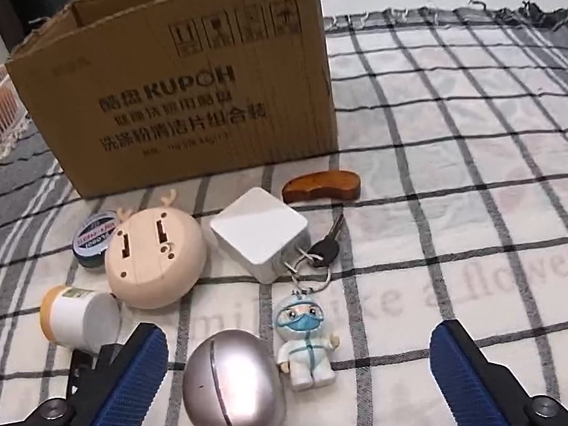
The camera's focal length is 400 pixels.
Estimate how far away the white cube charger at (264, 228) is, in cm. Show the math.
True size ~ 4.8 cm
Endpoints: (234, 259), (287, 205)
Size in pixels = sqrt((287 - 234)**2 + (259 - 205)**2) = 76 px
Distance from the camera = focal length * true size / size in pixels = 400 * 4.8 / 76 = 25.3 cm
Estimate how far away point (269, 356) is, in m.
0.188
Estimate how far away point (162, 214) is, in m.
0.247
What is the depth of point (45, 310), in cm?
20.5
